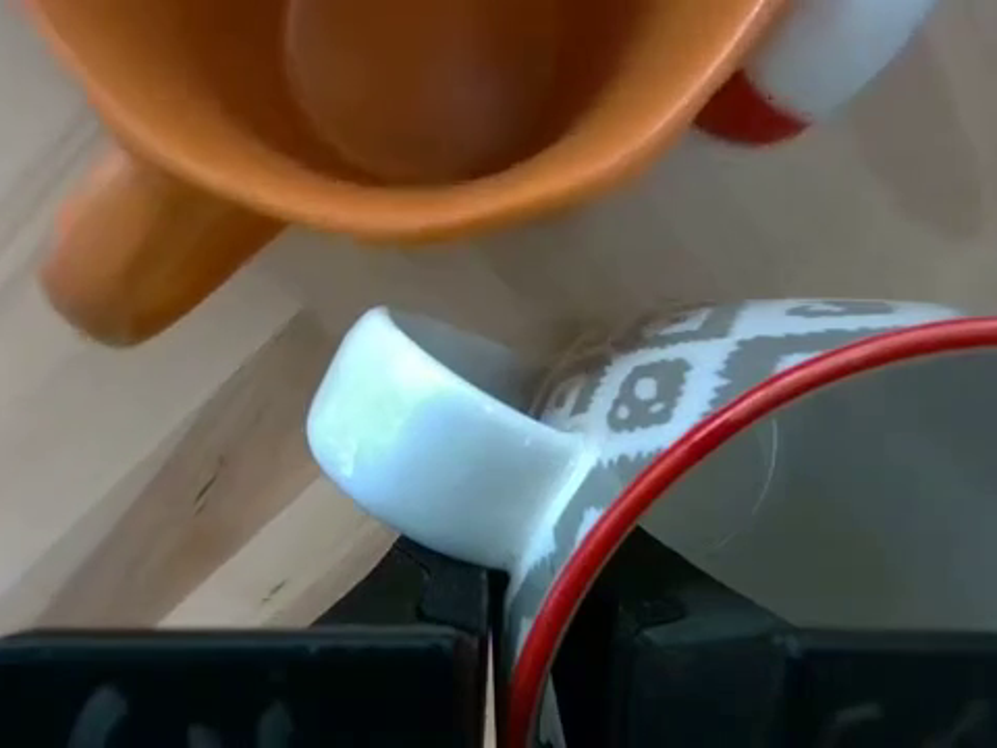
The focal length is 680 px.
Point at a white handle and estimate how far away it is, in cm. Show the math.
Pixel: (441, 458)
Edge pixels: (331, 364), (553, 503)
Size in the image = √((553 - 331)² + (503 - 364)²) = 262 px
Real size ≈ 2.8 cm
Depth = focal length · real size / size in the image = 680 · 2.8 / 262 = 7.3 cm
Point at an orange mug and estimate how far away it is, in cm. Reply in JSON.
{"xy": [219, 173], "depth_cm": 7.1}
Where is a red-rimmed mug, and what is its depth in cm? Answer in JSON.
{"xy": [879, 485], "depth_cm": 11.2}
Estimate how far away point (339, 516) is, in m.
0.230
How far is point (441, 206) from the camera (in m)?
0.076
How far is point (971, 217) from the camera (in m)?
0.170
